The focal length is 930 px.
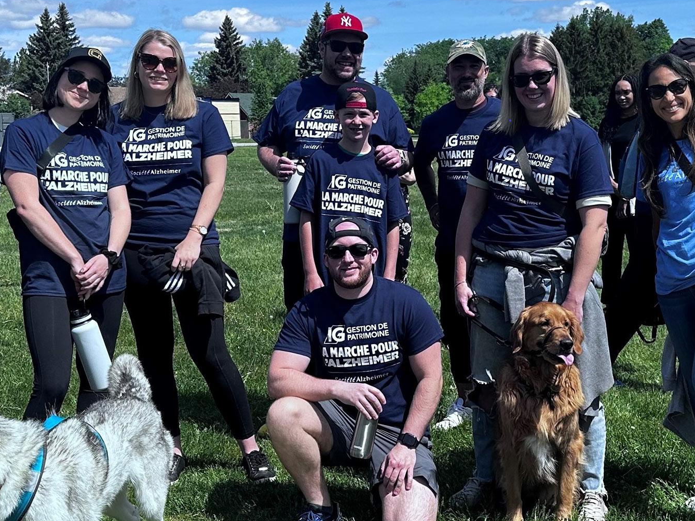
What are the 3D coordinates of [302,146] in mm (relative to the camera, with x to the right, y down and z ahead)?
(-272, -684, 5561)

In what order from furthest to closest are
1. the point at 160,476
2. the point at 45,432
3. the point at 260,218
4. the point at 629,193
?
the point at 260,218
the point at 629,193
the point at 160,476
the point at 45,432

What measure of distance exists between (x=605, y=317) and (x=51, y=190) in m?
3.20

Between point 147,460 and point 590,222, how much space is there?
7.39ft

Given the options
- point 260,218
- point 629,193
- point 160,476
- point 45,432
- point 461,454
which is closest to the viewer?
point 45,432

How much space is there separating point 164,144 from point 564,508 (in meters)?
2.67

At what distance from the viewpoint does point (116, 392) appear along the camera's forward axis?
3.94 metres

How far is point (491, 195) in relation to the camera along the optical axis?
15.2 ft

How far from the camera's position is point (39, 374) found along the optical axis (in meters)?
4.36

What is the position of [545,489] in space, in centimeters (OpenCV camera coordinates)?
(93, 109, 454)

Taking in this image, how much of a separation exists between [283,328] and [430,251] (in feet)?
27.9

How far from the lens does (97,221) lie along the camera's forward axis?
4525mm

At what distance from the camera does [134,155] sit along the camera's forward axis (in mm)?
4784

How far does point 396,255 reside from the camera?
17.5ft

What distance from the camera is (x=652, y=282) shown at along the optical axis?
523 centimetres

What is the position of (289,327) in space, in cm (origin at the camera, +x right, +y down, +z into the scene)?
(-27, 31, 427)

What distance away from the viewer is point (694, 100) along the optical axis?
4.24 m

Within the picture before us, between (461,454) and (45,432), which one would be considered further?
(461,454)

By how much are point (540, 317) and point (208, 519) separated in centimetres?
188

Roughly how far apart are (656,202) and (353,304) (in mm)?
1446

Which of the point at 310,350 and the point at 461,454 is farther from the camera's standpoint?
the point at 461,454

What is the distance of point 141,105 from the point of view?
16.0 feet

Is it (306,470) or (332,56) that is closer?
(306,470)
